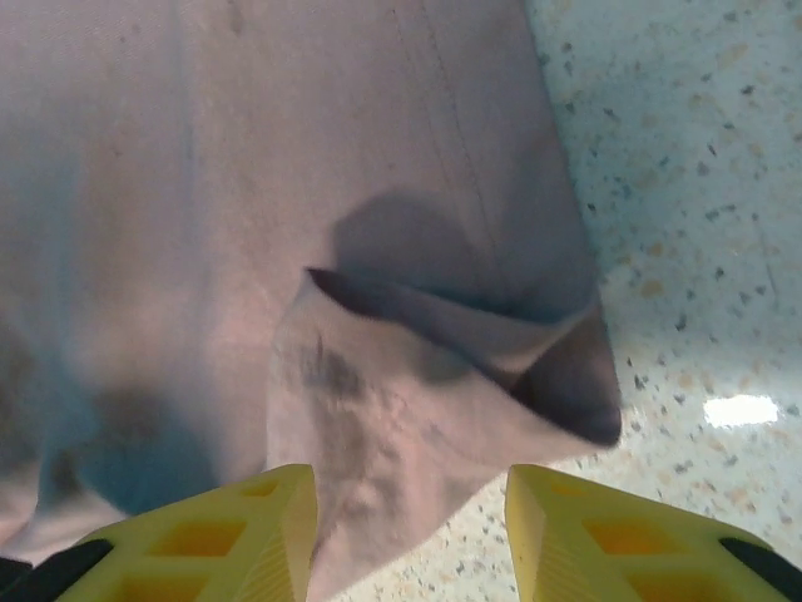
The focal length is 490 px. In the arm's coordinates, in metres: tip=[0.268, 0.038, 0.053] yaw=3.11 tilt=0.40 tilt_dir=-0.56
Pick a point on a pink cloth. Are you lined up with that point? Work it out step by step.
Pink cloth: at (293, 241)
Where the gripper would land: (443, 431)
Offset right in the picture ~ -0.049 m
Offset up in the picture ~ 0.039 m
Picture right, in the arm's axes = (cos(yaw), sin(yaw)) = (cos(3.11), sin(3.11)) = (-1.000, 0.032)
Picture up, in the arm's axes = (-sin(yaw), cos(yaw)) = (-0.032, -1.000)
Move = offset right * picture right + offset up * picture up = -0.049 * (-1.000, 0.032) + 0.039 * (-0.032, -1.000) = (0.048, -0.041) m
Goal = tip + move = (0.268, 0.038) + (0.048, -0.041) = (0.316, -0.003) m
Length of the move = sqrt(0.048**2 + (-0.041)**2) = 0.063 m
Lined up (within 0.02 m)? 0.063 >= 0.02, so no
